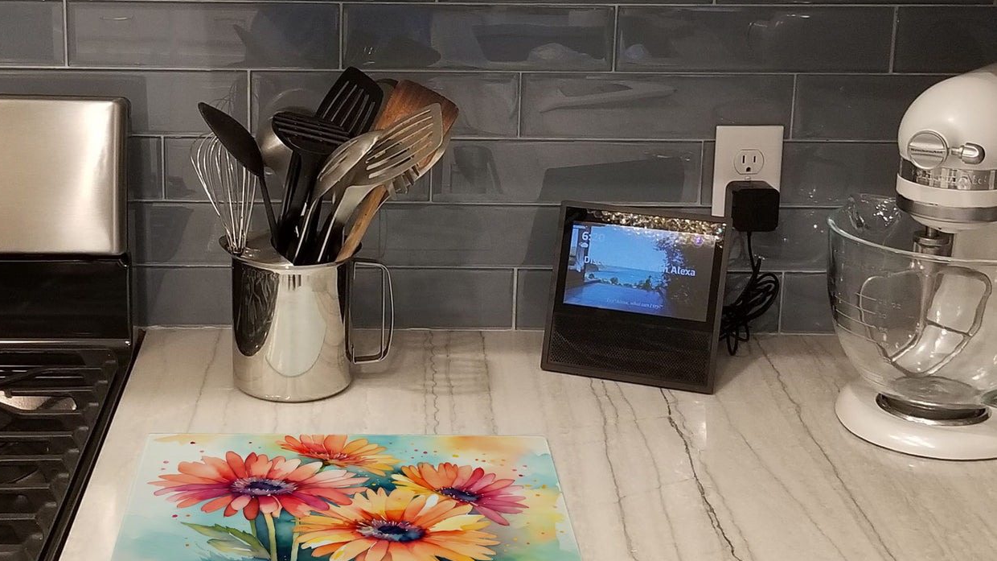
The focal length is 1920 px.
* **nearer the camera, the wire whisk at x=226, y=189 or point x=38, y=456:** point x=38, y=456
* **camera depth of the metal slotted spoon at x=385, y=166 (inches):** 71.3
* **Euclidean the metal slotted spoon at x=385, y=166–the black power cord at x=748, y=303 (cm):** 45.0
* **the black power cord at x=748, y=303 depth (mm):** 2014
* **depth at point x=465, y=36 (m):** 1.959
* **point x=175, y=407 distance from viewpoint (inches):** 72.3
